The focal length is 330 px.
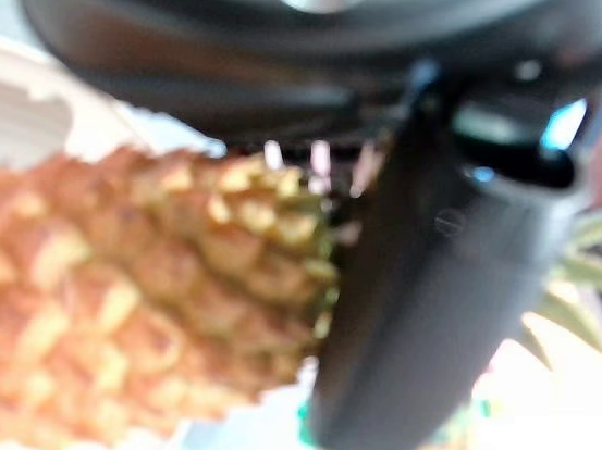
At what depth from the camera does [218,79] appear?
2.12 inches

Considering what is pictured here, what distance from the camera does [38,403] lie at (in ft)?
0.268

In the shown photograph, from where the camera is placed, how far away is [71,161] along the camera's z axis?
0.094 m

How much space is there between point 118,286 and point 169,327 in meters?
0.015

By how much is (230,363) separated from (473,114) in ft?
0.247

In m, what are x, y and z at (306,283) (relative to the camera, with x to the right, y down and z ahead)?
(0.001, 0.014, 0.079)

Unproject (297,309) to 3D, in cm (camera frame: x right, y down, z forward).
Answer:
(-0.1, 2.1, 7.9)

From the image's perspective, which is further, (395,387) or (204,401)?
(204,401)

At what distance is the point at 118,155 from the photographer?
0.311 feet

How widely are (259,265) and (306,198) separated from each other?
0.023 metres

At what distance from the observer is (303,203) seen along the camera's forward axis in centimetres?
8.8

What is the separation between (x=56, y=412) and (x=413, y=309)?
0.092 m

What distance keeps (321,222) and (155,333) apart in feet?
0.160

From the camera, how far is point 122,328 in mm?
80

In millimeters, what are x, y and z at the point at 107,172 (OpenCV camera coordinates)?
(-50, -13, 90)

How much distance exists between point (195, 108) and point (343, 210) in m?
0.044

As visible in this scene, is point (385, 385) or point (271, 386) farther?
point (271, 386)

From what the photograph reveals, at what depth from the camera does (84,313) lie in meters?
0.078

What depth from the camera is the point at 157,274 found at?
0.264 ft

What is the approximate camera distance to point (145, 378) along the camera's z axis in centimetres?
8.1

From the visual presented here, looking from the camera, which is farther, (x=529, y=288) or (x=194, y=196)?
(x=194, y=196)
